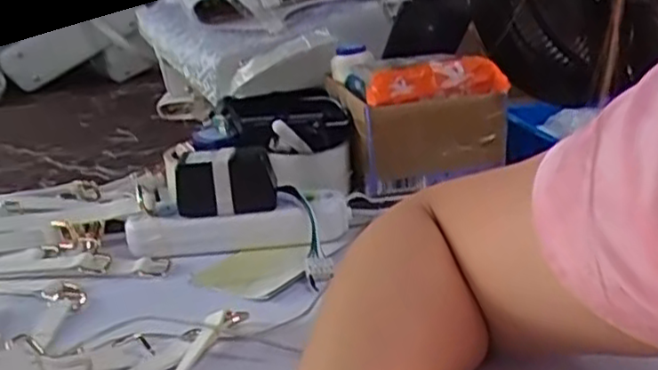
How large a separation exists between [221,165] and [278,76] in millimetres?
223

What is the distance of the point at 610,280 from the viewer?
0.28 metres

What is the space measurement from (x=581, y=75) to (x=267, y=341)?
0.68 meters

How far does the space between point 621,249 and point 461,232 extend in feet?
0.34

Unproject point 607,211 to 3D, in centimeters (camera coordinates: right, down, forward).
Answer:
(10.9, 1.0, 27.4)

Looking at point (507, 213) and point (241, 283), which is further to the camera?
point (241, 283)

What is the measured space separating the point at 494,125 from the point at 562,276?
351 millimetres

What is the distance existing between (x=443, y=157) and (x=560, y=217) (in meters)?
0.34

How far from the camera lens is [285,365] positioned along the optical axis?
39.5 cm

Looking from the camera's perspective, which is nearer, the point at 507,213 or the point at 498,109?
the point at 507,213

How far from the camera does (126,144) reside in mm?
900

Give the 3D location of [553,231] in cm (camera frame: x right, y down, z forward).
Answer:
(9.6, 2.0, 30.0)

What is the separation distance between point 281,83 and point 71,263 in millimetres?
308

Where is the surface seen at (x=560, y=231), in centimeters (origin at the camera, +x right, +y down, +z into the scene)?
(9.8, 2.0, 29.6)

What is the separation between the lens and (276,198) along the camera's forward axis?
0.54m

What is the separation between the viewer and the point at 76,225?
558mm

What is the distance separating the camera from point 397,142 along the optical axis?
2.049 feet

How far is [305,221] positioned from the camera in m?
0.54

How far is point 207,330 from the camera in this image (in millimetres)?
407

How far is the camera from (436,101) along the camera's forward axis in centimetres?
62.8

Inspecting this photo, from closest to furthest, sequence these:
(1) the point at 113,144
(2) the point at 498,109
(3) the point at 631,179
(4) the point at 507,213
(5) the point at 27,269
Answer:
(3) the point at 631,179 → (4) the point at 507,213 → (5) the point at 27,269 → (2) the point at 498,109 → (1) the point at 113,144

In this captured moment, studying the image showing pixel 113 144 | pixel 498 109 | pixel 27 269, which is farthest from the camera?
pixel 113 144

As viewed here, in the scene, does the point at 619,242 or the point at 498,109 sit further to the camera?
the point at 498,109
